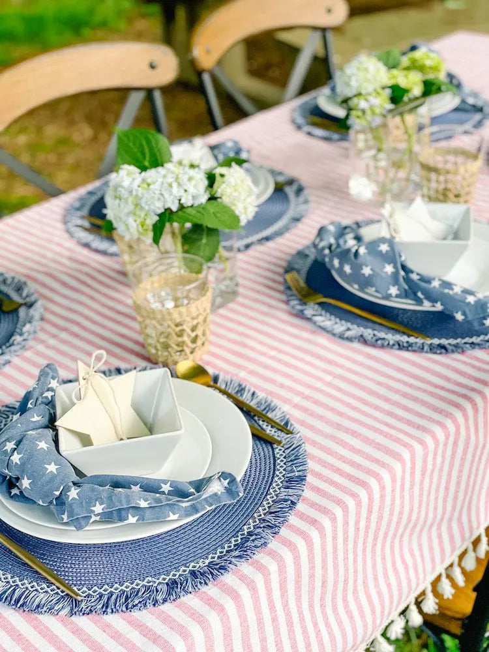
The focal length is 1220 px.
> Need the closer of the square white bowl at (128, 450) and the blue woven placemat at (248, 237) to the camera.
square white bowl
> From the image, estimate how long the blue woven placemat at (248, 237) really is. Give it in meters. A rough figure will do. Leave out the unit.
0.4
> The gold fork at (319, 298): how long in meters? A rough figure will do. Leave out the unit.
0.2
> distance from camera to the gold fork at (319, 298) in meters? A rough figure will do. Leave out the unit.
1.5
> What distance separates the blue woven placemat at (248, 237) from the square white bowl at (128, 450) in meters? A rough figure will do. Leave out the unit.
0.6
